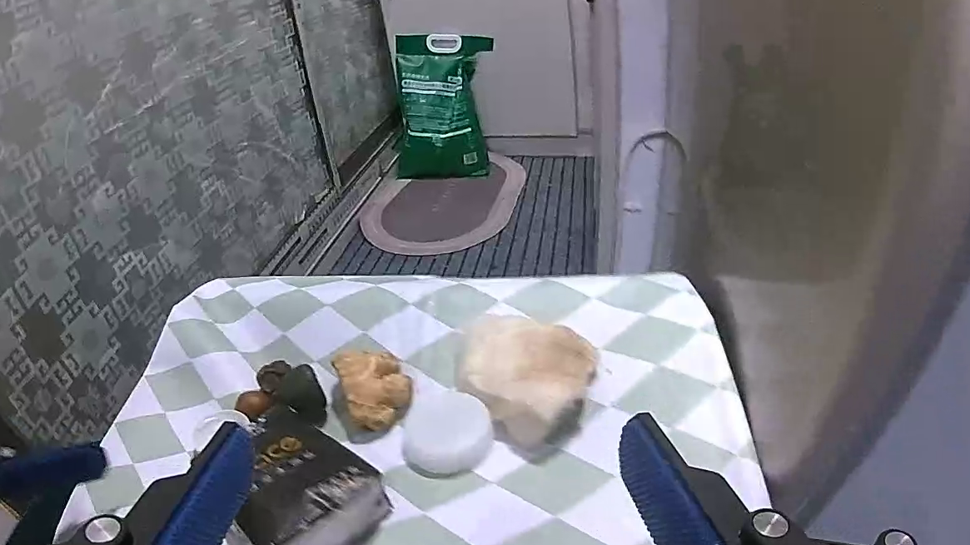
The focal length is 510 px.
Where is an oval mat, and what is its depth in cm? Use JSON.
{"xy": [437, 209], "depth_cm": 129.1}
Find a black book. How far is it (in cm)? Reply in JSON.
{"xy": [302, 496], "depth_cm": 16.4}
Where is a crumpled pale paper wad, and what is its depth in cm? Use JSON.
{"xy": [528, 371], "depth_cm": 21.3}
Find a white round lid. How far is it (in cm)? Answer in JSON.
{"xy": [447, 442], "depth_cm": 20.4}
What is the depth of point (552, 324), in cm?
23.9
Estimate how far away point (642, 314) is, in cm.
24.4
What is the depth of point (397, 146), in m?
1.542
